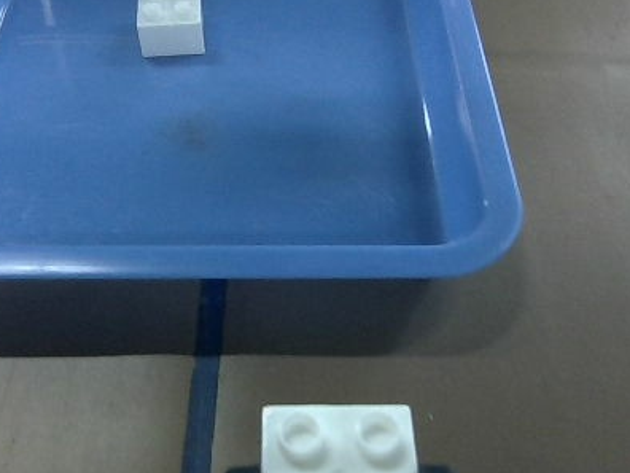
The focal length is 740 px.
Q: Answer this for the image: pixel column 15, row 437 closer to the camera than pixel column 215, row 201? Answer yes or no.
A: Yes.
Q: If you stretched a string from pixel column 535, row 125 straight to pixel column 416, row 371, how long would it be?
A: 5.8in.
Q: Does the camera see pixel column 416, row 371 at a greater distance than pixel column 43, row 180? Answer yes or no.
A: No.
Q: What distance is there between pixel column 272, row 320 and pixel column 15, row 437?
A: 4.0in.
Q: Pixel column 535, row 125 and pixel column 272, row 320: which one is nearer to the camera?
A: Pixel column 272, row 320.
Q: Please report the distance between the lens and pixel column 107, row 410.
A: 10.3in.
